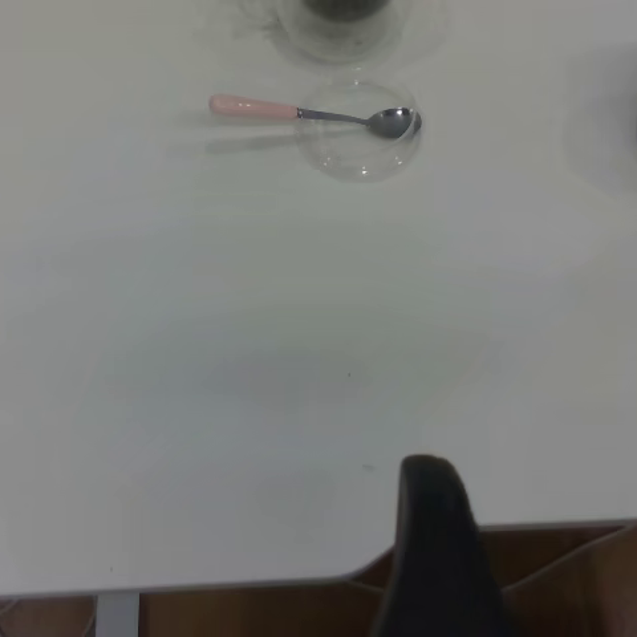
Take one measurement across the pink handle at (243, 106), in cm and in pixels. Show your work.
Physical span ≈ 6.5 cm
Edge pixels: (209, 103), (298, 113)
Apparent span = √((298 − 209)² + (113 − 103)²) = 90 px
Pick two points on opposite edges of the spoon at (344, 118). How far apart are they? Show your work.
Physical span ≈ 15.1 cm
Edge pixels: (212, 109), (421, 124)
Apparent span = √((421 − 212)² + (124 − 109)²) = 210 px
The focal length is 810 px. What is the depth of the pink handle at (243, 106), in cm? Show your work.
Depth = focal length × physical span / apparent span = 810 × 6.5 / 90 = 58.5 cm
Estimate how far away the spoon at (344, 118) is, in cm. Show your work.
Depth = focal length × physical span / apparent span = 810 × 15.1 / 210 = 58.2 cm
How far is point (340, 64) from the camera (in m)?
0.611
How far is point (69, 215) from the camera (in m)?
0.556
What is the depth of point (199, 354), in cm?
51.1
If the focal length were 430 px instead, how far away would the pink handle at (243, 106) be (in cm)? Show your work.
Depth = focal length × physical span / apparent span = 430 × 6.5 / 90 = 31.1 cm
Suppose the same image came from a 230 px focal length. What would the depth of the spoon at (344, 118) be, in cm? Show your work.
Depth = focal length × physical span / apparent span = 230 × 15.1 / 210 = 16.5 cm
